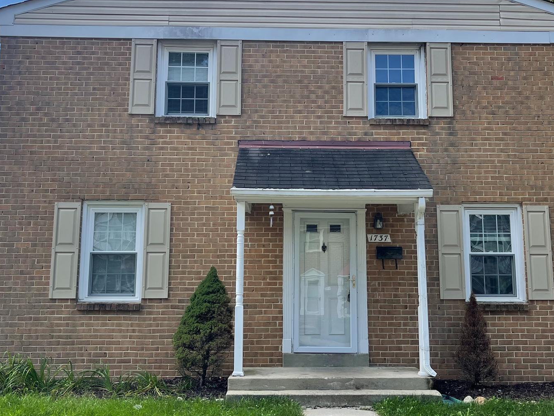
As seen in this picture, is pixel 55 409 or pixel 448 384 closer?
pixel 55 409

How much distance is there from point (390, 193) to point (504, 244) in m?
2.45

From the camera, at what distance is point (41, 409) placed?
21.3ft

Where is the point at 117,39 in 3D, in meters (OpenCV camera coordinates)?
(-2.52, -2.65, 9.85)

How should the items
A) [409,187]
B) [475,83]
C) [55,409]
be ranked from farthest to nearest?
1. [475,83]
2. [409,187]
3. [55,409]

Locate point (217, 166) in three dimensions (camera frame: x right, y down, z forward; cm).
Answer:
(-90, -63, 950)

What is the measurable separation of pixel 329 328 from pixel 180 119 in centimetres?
388

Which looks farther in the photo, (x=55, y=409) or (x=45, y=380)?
(x=45, y=380)

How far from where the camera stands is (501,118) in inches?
380

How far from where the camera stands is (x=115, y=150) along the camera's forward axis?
955cm

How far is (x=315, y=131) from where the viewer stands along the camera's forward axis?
9.65 meters

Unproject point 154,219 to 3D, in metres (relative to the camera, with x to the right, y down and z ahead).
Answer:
(-1.82, 0.17, 9.33)

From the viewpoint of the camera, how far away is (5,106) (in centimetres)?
963

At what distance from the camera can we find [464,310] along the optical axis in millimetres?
9135

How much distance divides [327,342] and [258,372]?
1300 millimetres

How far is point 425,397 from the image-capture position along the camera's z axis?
7491 mm

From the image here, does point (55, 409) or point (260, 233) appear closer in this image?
point (55, 409)

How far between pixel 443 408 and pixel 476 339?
2116mm

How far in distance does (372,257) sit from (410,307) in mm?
915

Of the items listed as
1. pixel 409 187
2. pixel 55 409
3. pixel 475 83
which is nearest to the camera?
pixel 55 409

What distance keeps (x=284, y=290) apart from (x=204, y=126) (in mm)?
2785

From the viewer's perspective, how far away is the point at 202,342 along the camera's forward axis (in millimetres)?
8305

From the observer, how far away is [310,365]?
29.2ft
